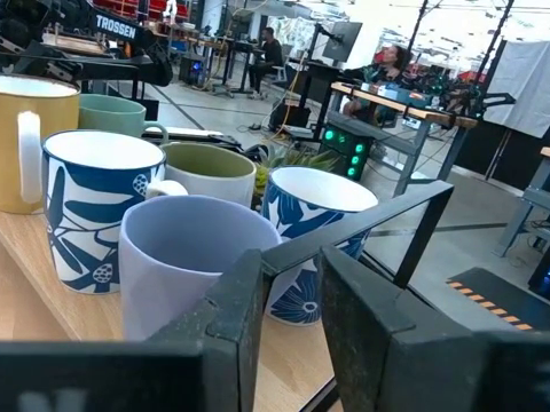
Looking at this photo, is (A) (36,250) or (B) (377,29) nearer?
(A) (36,250)

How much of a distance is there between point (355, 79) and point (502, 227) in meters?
2.10

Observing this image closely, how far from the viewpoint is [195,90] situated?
5668mm

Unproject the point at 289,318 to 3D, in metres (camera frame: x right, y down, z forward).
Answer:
(0.011, 0.092, 0.306)

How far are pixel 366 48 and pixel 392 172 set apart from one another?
1328 millimetres

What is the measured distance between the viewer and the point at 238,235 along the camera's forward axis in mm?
224

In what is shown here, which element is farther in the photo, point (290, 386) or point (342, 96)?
point (342, 96)

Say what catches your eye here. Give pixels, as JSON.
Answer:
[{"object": "lavender mug", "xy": [188, 269]}]

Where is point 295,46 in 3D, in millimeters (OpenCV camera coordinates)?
(251, -2056, 4799)

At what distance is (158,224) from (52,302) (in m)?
0.12

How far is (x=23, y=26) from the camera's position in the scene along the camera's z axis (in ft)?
1.57

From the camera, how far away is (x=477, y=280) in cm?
273.9

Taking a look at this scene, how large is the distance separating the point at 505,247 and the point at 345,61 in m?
2.26

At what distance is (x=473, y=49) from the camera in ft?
14.14

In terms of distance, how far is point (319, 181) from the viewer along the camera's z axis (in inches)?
11.74

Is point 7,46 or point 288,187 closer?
point 288,187

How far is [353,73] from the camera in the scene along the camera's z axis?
12.422ft

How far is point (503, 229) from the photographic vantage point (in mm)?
3845
